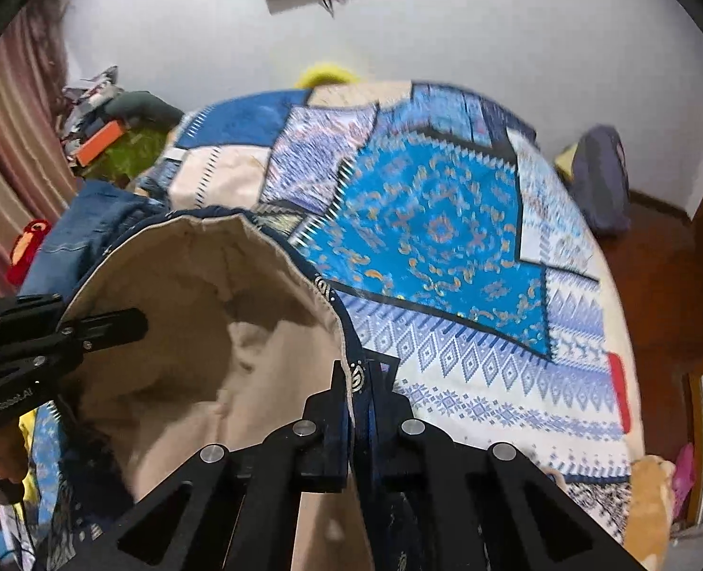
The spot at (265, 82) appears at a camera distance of 1.058 meters.
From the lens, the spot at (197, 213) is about 0.115 meters away.
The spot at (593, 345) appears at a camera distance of 0.220 meters.
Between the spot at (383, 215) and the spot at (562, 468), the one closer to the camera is the spot at (562, 468).
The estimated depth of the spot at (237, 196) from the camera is 0.429 meters.
